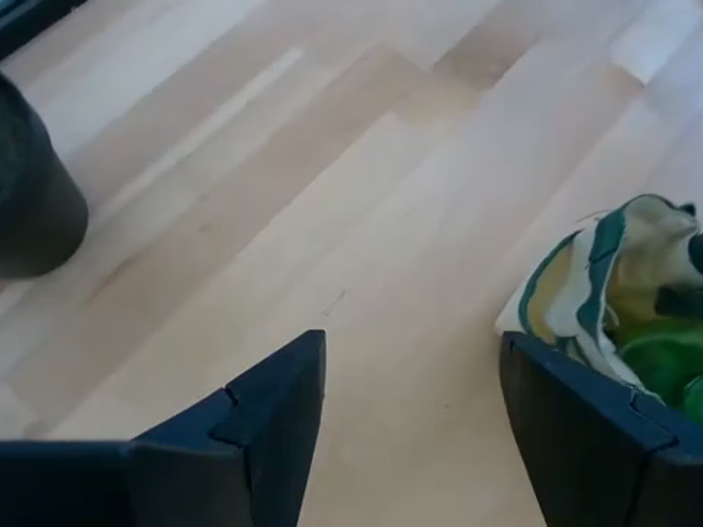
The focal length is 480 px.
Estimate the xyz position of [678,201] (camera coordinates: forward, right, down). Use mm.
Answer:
(358, 255, -48)

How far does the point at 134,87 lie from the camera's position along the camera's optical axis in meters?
0.366

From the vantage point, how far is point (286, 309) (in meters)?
0.323

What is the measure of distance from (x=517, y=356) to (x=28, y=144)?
268 millimetres

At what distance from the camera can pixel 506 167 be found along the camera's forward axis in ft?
1.182

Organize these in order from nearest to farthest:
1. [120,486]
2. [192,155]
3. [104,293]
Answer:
[120,486], [104,293], [192,155]

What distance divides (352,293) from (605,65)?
29.1cm

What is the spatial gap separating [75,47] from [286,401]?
409mm

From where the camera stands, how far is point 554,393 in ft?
0.257

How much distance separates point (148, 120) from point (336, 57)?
6.01 inches

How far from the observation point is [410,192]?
35.1 cm

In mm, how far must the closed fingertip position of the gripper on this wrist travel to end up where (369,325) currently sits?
214

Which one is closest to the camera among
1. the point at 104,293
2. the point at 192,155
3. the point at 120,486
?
the point at 120,486

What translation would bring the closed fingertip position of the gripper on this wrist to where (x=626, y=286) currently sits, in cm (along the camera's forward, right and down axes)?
(12.1, 12.3, -0.9)

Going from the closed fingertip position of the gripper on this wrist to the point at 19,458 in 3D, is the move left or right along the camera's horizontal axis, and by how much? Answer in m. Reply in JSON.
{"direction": "left", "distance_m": 0.039}

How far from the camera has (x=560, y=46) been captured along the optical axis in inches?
15.52

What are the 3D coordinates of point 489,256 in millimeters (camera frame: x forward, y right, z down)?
(339, 100, -5)

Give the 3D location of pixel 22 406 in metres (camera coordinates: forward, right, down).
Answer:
(0.300, -0.205, 0.089)

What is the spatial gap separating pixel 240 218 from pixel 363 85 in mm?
144

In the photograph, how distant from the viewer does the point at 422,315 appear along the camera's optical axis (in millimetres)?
325

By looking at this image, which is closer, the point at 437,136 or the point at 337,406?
the point at 337,406

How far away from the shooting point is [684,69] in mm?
394

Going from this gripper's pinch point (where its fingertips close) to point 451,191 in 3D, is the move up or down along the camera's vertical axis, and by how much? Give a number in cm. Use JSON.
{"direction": "up", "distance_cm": 7.4}

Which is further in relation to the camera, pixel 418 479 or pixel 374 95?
pixel 374 95

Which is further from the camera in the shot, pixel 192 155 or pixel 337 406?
pixel 192 155

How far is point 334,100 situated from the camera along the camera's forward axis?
0.370 metres

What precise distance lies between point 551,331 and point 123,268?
0.894ft
